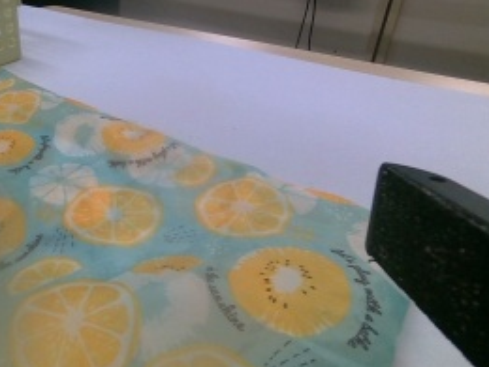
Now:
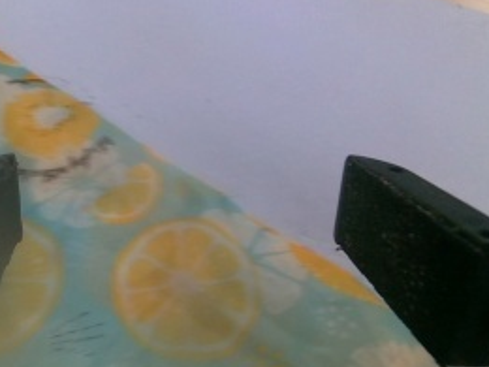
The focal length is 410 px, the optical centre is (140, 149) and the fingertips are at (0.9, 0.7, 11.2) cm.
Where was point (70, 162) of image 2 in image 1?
[153, 155]
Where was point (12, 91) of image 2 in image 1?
[104, 121]
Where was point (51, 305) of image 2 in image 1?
[159, 223]
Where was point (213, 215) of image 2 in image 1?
[253, 174]
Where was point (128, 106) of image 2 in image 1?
[183, 129]
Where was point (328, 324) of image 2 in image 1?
[335, 215]
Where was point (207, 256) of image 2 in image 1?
[254, 193]
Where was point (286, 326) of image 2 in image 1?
[311, 218]
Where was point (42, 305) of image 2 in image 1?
[153, 224]
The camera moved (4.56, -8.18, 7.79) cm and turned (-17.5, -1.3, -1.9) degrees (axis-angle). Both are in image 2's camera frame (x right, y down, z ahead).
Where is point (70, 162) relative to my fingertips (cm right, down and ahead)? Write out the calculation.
Match in image 1: (153, 155)
Lens distortion: small
With the camera's turn undone = (153, 155) rotated by (17.5, 1.3, 1.9) degrees = (165, 27)
Shift in y = 27 - 162 = -135 px
Pixels from centre = 27 - 149 = -122 px
Depth = (focal length * move down - pixels from centre * move ahead) / shift = (410 * (-8.18) - (-122) * 7.79) / (-135) = (-3353.8 - (-950.38)) / (-135) = -2403.42 / (-135) = 17.8 cm
Right of the camera = (x - centre x) * depth / focal length = (70 - 140) * 17.8 / 410 = -3.0 cm
Down from the camera = (y - centre y) * depth / focal length = (162 - 149) * 17.8 / 410 = 0.6 cm
From the fingertips = (right, down, depth) - fingertips = (-3.0, 0.6, 17.8) - (0.9, 0.7, 11.2) = (-3.9, -0.1, 6.6) cm
Between the fingers? no
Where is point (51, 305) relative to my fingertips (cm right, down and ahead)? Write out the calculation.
Match in image 1: (159, 223)
Lens distortion: small
With the camera's turn undone = (159, 223) rotated by (17.5, 1.3, 1.9) degrees = (168, 97)
Shift in y = 97 - 305 = -208 px
Pixels from centre = 97 - 149 = -52 px
Depth = (focal length * move down - pixels from centre * move ahead) / shift = (410 * (-8.18) - (-52) * 7.79) / (-208) = (-3353.8 - (-405.08)) / (-208) = -2948.72 / (-208) = 14.2 cm
Right of the camera = (x - centre x) * depth / focal length = (51 - 140) * 14.2 / 410 = -3.1 cm
Down from the camera = (y - centre y) * depth / focal length = (305 - 149) * 14.2 / 410 = 5.4 cm
From the fingertips = (right, down, depth) - fingertips = (-3.1, 5.4, 14.2) - (0.9, 0.7, 11.2) = (-4.0, 4.7, 3.0) cm
Between the fingers? no
